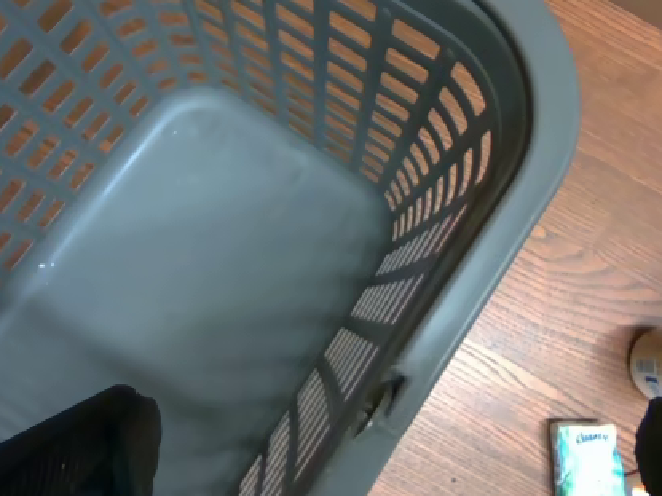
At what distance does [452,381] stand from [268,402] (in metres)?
0.15

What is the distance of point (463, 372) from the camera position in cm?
44.3

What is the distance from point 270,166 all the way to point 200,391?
0.19 meters

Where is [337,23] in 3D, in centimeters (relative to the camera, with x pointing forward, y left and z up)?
(27.4, -0.4, 12.0)

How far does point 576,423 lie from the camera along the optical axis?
0.41m

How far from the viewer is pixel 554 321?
447mm

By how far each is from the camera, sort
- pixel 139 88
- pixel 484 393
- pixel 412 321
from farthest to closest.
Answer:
pixel 484 393 > pixel 139 88 > pixel 412 321

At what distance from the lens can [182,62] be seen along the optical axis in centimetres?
41.0

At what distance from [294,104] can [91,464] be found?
0.34 m

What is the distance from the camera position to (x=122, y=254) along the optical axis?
0.43 m

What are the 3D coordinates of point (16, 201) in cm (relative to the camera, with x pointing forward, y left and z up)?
(37.5, 21.1, 3.2)

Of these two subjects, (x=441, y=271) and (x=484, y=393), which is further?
(x=484, y=393)

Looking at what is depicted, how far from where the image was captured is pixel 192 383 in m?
0.42

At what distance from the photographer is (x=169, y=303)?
430mm

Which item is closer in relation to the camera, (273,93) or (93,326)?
(273,93)

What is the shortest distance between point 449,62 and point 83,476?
8.22 inches

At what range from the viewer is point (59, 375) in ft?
1.39

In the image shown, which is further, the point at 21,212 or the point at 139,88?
the point at 139,88

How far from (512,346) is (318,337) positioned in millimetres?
172

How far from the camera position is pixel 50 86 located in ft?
1.11

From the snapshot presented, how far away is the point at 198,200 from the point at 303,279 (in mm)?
109

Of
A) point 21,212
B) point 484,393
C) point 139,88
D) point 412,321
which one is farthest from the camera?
point 484,393

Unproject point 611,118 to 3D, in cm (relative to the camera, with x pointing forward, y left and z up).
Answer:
(47.6, -27.6, 12.7)
